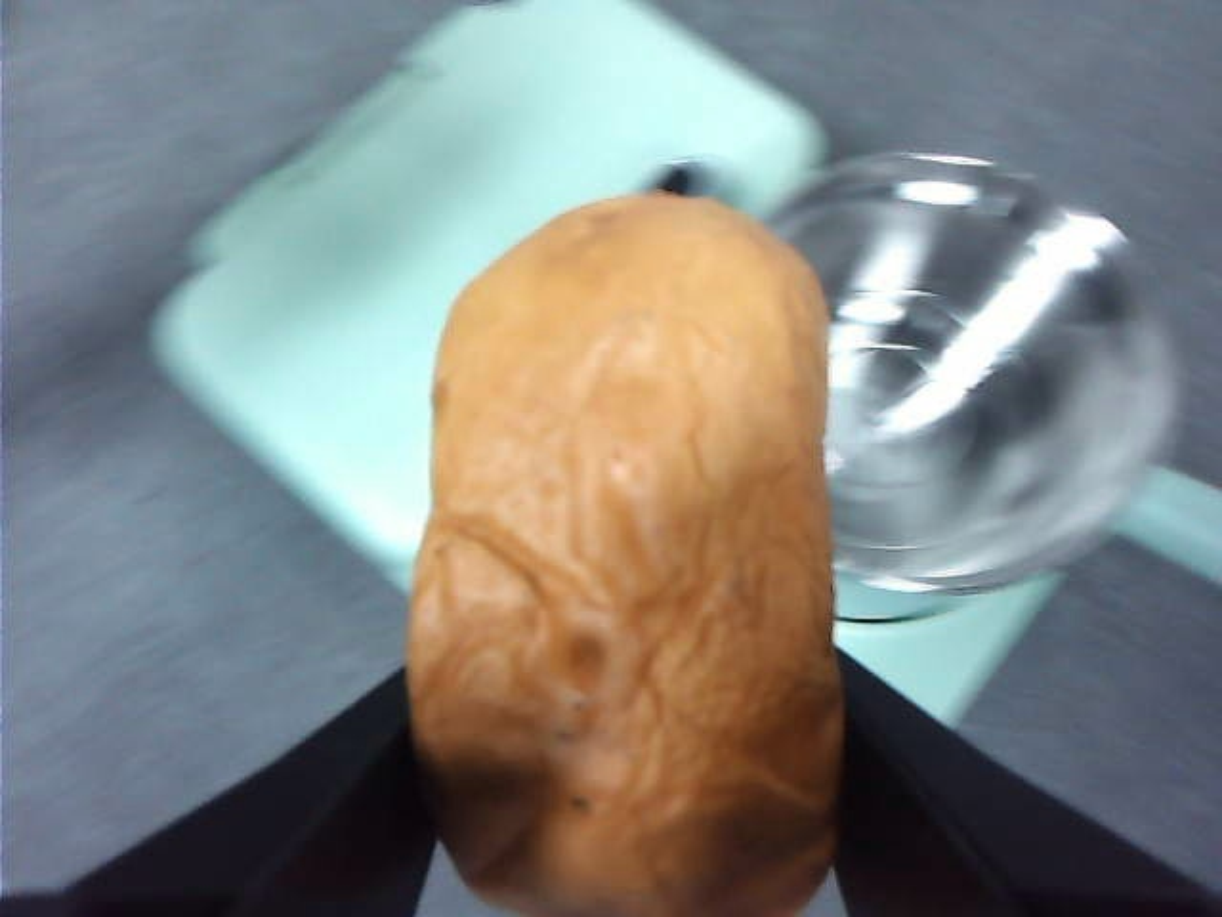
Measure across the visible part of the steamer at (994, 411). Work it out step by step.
Physical span ≈ 14.9 cm
Edge pixels: (945, 155), (1026, 579)
Apparent span = √((1026 - 945)² + (579 - 155)²) = 432 px
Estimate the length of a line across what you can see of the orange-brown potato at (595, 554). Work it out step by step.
Physical span ≈ 4.3 cm
Edge pixels: (417, 554), (829, 554)
Apparent span = 829 - 417 = 412 px
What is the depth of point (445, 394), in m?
0.093
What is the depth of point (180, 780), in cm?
38.0
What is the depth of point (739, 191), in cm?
36.7
